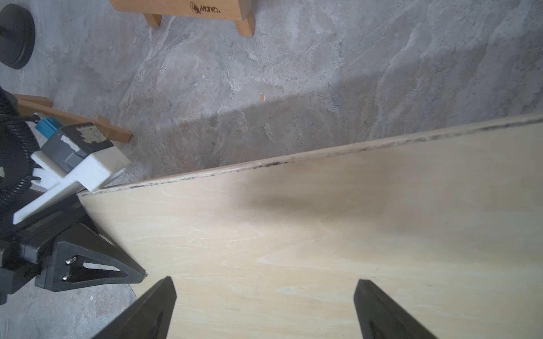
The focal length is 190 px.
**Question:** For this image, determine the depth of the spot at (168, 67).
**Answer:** ~0.290 m

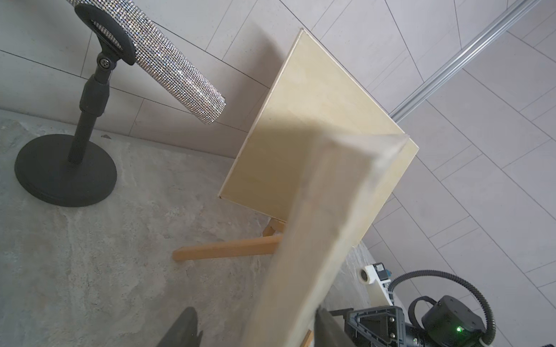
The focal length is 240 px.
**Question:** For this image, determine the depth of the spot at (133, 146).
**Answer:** ~0.411 m

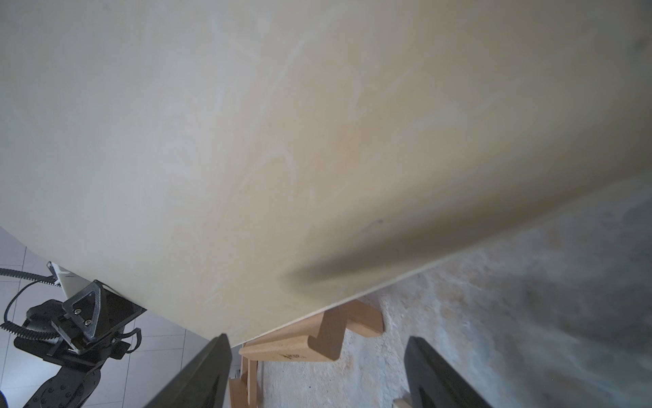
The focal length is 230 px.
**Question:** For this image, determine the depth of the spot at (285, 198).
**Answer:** ~0.081 m

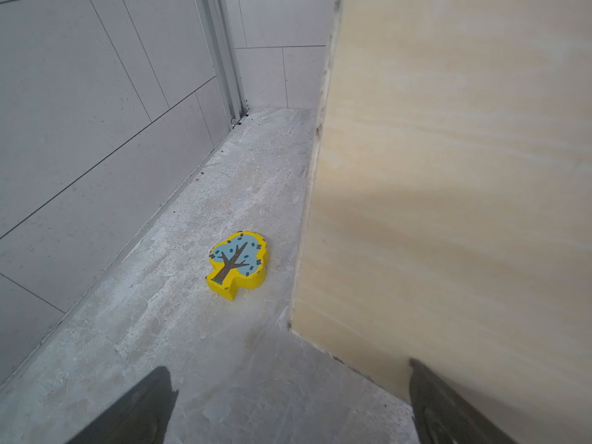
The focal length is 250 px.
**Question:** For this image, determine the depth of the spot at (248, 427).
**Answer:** ~0.135 m

